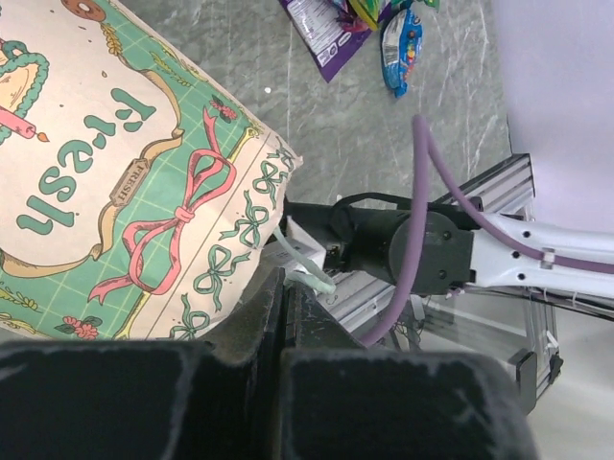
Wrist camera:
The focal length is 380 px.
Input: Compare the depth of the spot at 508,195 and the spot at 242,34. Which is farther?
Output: spot at 508,195
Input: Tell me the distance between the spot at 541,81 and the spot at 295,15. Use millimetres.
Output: 510
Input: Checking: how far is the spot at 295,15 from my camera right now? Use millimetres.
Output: 419
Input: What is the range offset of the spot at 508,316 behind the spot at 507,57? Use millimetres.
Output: 310
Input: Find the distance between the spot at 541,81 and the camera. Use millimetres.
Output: 675
